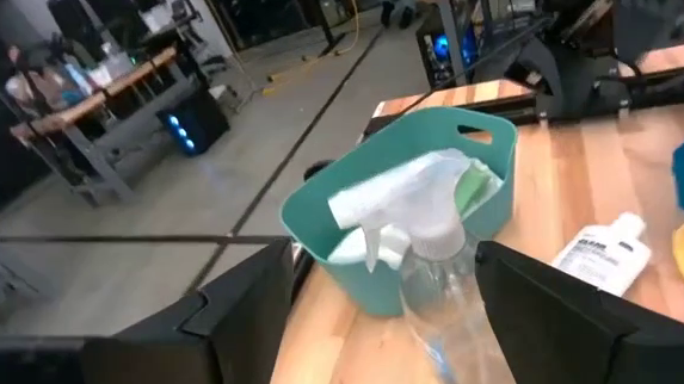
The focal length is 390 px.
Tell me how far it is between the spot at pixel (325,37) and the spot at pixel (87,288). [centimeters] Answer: Estimated: 383.4 centimeters.
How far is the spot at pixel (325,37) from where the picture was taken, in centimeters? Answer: Roughly 494.5 centimeters.
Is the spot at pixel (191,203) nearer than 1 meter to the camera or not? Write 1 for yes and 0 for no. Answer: 0
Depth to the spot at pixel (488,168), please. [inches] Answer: 19.4 inches or so.
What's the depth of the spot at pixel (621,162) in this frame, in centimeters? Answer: It's roughly 49.2 centimeters from the lens.
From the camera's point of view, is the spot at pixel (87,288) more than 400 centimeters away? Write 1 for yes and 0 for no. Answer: 0
